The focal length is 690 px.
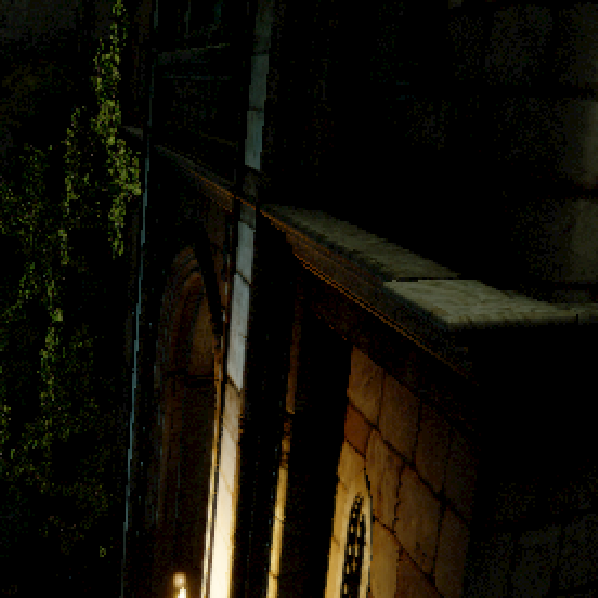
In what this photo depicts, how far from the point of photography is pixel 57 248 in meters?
12.6

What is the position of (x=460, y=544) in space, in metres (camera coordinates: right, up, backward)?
(0.67, -0.98, -2.83)

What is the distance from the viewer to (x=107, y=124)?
33.7 feet

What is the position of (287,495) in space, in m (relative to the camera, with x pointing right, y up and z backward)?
(-0.02, -1.08, -4.13)

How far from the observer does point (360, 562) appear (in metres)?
3.91

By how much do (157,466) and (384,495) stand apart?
4851 millimetres

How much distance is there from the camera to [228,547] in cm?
436

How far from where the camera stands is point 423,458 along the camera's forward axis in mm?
3093

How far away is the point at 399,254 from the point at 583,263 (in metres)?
0.77

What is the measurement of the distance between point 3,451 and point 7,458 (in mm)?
287

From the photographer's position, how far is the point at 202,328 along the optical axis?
284 inches

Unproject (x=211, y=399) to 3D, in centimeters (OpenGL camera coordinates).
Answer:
(-81, -101, -777)

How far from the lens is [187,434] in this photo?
769cm

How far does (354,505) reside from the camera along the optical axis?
12.5 feet

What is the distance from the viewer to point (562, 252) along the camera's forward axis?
7.03ft
